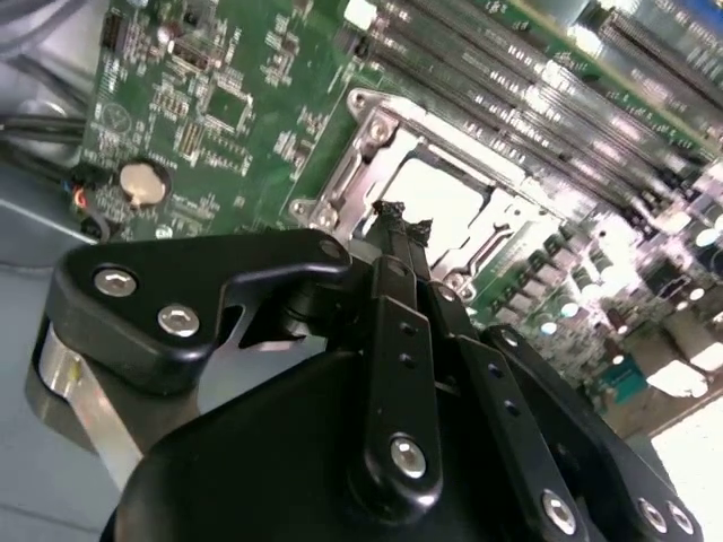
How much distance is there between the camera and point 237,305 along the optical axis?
0.092 metres

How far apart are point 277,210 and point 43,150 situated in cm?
11.9

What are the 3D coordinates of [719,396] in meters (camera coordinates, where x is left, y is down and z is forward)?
(-0.169, 0.060, 0.208)

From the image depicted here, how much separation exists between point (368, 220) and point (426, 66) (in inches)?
2.63

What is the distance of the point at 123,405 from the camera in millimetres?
66

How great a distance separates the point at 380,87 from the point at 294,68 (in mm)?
34

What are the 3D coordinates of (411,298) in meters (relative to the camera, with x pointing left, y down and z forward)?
(-0.013, 0.007, 0.110)

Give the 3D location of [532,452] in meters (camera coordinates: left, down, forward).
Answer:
(-0.029, 0.030, 0.073)

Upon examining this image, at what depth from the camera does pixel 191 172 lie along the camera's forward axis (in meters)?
0.199

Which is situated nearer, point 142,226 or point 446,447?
point 446,447

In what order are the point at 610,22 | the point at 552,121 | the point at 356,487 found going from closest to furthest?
the point at 356,487 → the point at 610,22 → the point at 552,121

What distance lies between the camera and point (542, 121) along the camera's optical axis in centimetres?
17.4

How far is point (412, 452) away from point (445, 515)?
11mm

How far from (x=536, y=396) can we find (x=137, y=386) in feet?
0.269

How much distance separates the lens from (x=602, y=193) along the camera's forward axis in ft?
0.626

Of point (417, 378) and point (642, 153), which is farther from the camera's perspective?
point (642, 153)

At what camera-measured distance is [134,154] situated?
195 millimetres

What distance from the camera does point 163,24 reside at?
163 millimetres

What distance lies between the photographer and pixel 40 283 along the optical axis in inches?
7.36

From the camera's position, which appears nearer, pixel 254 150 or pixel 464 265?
pixel 254 150

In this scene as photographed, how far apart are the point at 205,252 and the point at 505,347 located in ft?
0.246

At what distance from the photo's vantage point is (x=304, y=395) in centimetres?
7.4

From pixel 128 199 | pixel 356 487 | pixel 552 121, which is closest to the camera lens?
pixel 356 487
